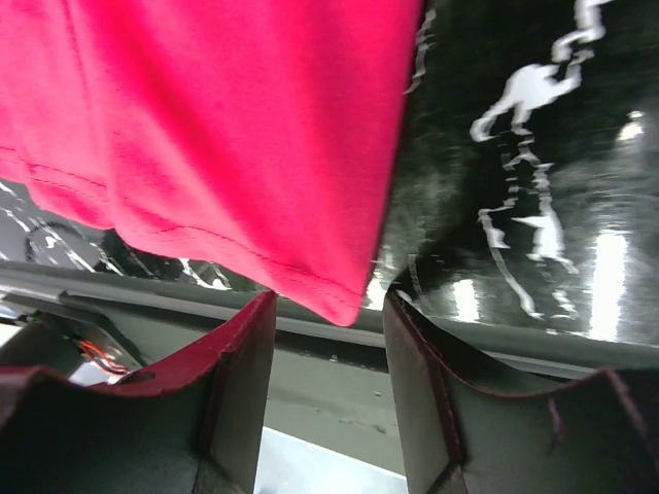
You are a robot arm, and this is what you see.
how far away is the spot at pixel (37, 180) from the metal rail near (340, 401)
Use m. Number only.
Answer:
0.181
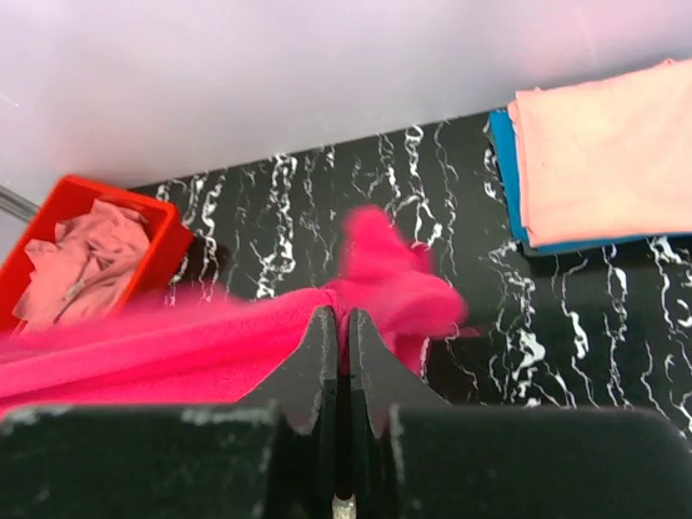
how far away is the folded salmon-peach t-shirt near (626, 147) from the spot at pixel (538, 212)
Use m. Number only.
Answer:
0.125
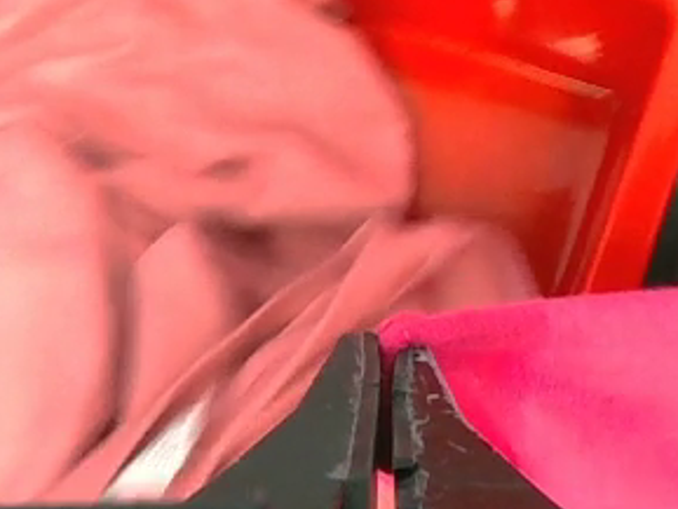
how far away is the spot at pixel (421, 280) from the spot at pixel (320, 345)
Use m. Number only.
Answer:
0.036
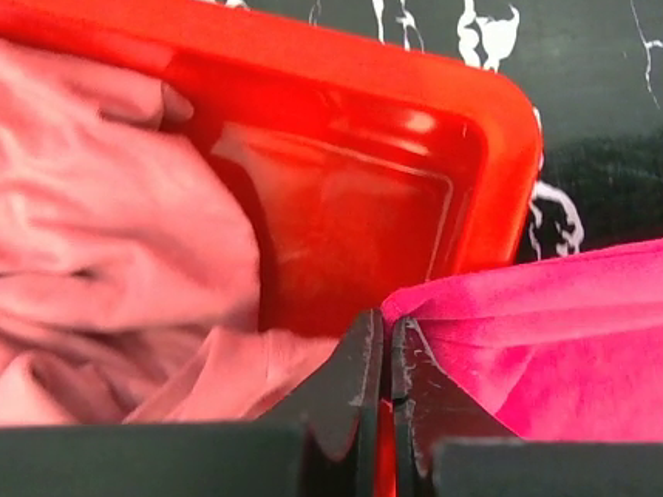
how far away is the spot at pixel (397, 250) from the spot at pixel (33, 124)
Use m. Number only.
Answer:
0.139
